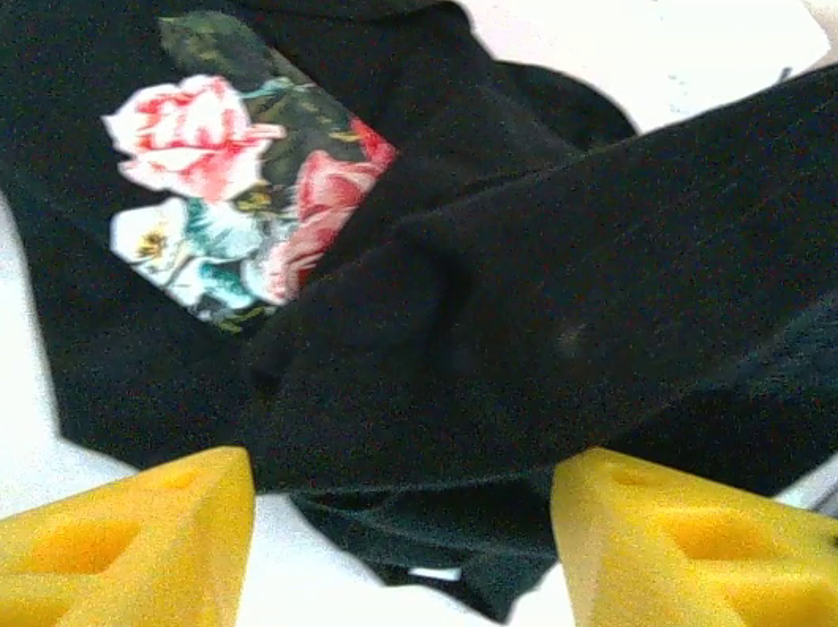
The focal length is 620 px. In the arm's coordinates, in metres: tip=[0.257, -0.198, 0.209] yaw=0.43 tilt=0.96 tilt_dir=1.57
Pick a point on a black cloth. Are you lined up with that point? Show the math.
Black cloth: at (555, 283)
Going straight down, the gripper lands at: (403, 478)
Offset right in the image ≈ 0.005 m
Offset up in the image ≈ 0.022 m
Image right, in the arm's axes = (cos(yaw), sin(yaw)) = (cos(0.43), sin(0.43)) = (0.909, 0.417)
Image up, in the arm's axes = (-sin(yaw), cos(yaw)) = (-0.417, 0.909)
Move = offset right · image right + offset up · image up = 0.005 · (0.909, 0.417) + 0.022 · (-0.417, 0.909) = (-0.005, 0.022) m
New position = tip + move = (0.257, -0.198) + (-0.005, 0.022) = (0.252, -0.176) m
Length of the move = √((-0.005)² + 0.022²) = 0.023 m
Lined up (within 0.02 m)? 0.023 ≥ 0.02, so no
